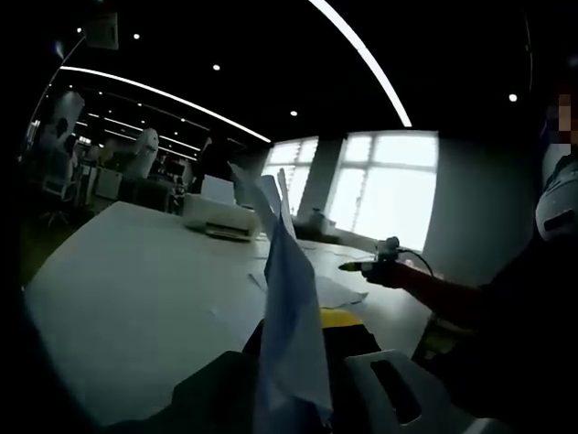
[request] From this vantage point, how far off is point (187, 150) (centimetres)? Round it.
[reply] Approximately 555 centimetres.
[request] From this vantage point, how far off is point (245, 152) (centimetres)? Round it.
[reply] Approximately 610 centimetres.
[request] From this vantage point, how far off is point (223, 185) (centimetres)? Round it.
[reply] Approximately 116 centimetres.
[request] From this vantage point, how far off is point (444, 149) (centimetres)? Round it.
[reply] Approximately 198 centimetres.
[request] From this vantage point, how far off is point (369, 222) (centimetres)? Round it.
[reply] Approximately 273 centimetres.
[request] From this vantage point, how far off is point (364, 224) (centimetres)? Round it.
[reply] Approximately 279 centimetres.
